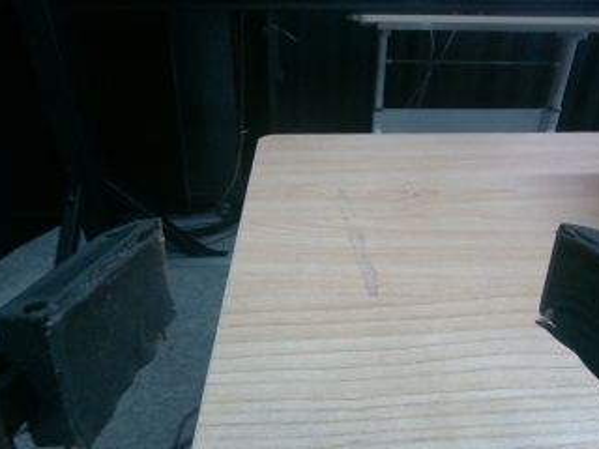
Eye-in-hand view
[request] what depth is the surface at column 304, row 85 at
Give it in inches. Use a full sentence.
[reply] The estimated depth of the surface at column 304, row 85 from the camera is 50.8 in.
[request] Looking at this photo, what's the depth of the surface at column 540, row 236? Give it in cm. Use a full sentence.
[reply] The distance from the camera to the surface at column 540, row 236 is 26.4 cm.
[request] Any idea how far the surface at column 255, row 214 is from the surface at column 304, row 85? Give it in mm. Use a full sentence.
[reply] Between the surface at column 255, row 214 and the surface at column 304, row 85, the distance is 1083 mm.
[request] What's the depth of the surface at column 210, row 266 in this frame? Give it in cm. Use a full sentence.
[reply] From the viewpoint of this photo, the surface at column 210, row 266 is 123.8 cm away.
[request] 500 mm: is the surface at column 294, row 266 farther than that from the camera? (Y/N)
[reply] N
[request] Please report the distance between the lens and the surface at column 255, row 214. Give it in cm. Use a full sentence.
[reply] The surface at column 255, row 214 is at a depth of 29.8 cm.
